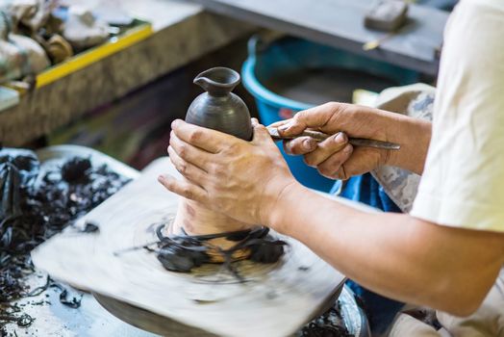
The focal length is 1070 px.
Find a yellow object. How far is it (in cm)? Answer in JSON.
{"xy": [94, 55], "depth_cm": 186.9}
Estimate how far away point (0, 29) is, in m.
1.701
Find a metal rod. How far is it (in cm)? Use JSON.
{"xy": [326, 136], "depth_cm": 134.5}
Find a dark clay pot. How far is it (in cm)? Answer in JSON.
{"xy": [220, 104], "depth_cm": 123.4}
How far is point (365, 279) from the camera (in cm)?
115.2
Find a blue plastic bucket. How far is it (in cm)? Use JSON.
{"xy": [293, 63], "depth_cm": 220.1}
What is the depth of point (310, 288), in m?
1.247
